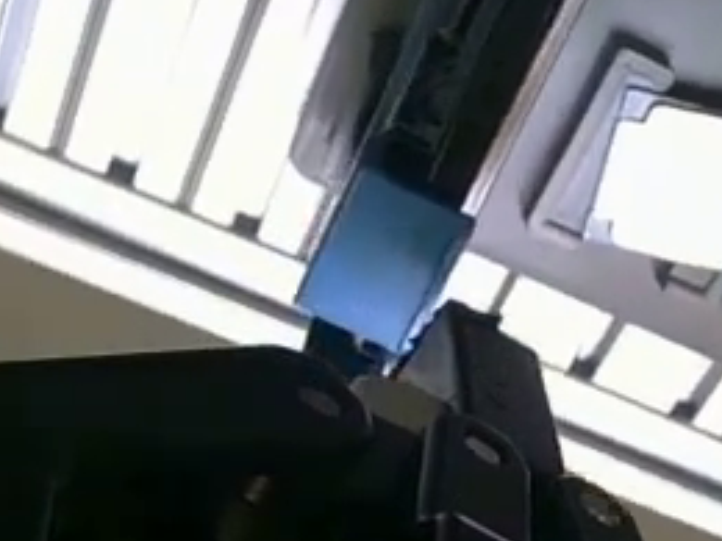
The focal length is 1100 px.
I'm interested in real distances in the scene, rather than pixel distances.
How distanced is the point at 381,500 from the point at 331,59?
230mm

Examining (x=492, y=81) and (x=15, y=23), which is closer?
(x=492, y=81)

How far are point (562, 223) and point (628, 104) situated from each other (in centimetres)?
4.0

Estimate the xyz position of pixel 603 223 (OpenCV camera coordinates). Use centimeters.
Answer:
(7.1, -1.3, 32.3)

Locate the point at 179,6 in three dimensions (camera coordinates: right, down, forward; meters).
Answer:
(-0.051, -0.074, 0.330)

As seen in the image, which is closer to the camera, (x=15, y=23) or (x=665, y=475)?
(x=15, y=23)

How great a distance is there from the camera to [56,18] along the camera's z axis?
33.5 cm

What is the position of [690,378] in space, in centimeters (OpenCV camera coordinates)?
(11.1, 3.6, 36.3)

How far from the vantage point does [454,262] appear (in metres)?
0.178

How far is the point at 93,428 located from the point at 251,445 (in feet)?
0.051

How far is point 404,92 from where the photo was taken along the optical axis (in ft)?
0.568

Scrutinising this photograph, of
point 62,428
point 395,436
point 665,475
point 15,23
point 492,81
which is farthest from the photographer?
point 665,475

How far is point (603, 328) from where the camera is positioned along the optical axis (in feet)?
1.180

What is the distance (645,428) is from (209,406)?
292mm

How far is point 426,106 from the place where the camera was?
6.80 inches

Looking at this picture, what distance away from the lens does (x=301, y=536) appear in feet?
0.356

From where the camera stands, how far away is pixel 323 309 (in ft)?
0.599

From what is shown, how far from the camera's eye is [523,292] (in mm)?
356

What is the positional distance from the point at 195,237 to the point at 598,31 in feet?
0.458

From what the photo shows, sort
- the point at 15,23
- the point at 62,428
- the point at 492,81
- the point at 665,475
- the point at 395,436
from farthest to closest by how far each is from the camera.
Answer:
1. the point at 665,475
2. the point at 15,23
3. the point at 492,81
4. the point at 395,436
5. the point at 62,428

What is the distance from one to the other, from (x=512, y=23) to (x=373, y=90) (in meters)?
0.158

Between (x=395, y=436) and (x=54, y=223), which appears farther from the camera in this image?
(x=54, y=223)

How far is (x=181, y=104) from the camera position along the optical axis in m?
0.342
